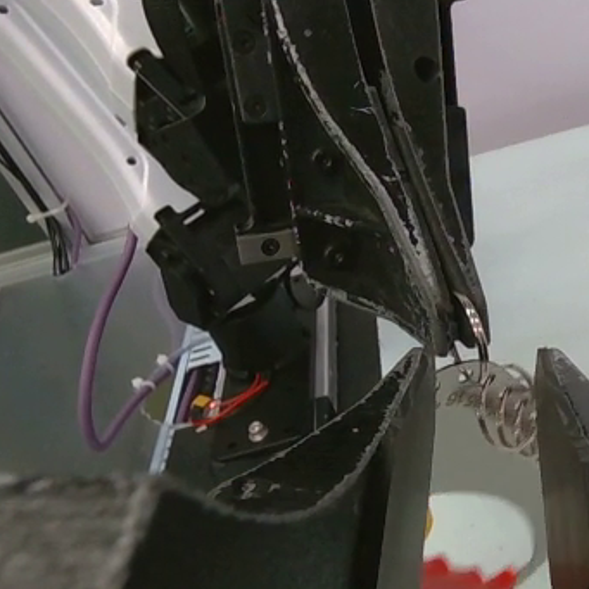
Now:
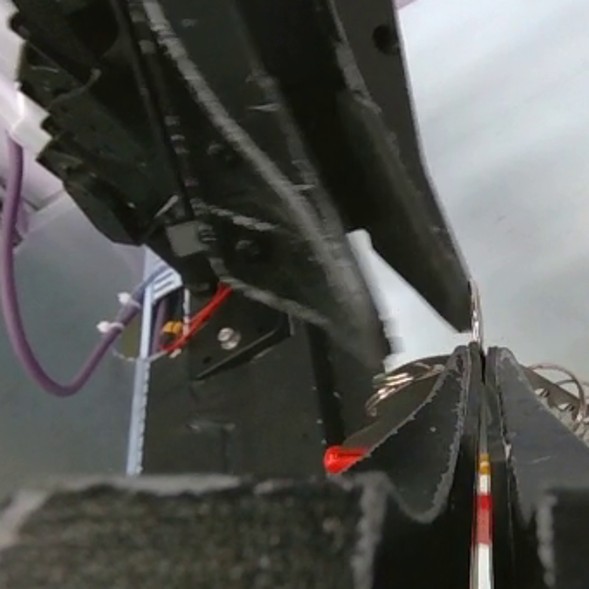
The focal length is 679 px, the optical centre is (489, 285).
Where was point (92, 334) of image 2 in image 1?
[126, 388]
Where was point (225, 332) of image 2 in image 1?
[255, 425]
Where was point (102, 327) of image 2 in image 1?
[136, 383]
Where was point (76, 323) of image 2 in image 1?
[111, 373]
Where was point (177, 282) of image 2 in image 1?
[214, 357]
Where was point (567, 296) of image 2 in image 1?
hidden
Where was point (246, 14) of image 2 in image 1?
moved
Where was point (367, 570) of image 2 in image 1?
on the gripper
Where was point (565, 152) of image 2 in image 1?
out of view
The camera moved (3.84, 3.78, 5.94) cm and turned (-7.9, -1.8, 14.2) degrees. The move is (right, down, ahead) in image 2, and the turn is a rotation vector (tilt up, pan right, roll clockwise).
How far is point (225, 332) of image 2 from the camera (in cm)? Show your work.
Match in image 1: (255, 425)
Lens distortion: small
With the camera's turn undone = (255, 425) rotated by (7.9, 1.8, -14.2) degrees = (312, 378)
Disparity in x = 312 - 225 = 87 px
Pixels from centre = 312 - 489 = -177 px
Depth = (focal length · move right - pixels from centre · move ahead) / disparity = (679 · 3.84 - (-177) · 5.94) / 87 = (2607.36 - (-1051.38)) / 87 = 3658.74 / 87 = 42.1 cm
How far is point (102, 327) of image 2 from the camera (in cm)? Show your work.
Match in image 1: (136, 383)
Lens distortion: small
With the camera's turn undone = (136, 383) rotated by (7.9, 1.8, -14.2) degrees = (191, 367)
Disparity in x = 191 - 102 = 89 px
Pixels from centre = 191 - 489 = -298 px
Depth = (focal length · move right - pixels from centre · move ahead) / disparity = (679 · 3.84 - (-298) · 5.94) / 89 = (2607.36 - (-1770.12)) / 89 = 4377.48 / 89 = 49.2 cm
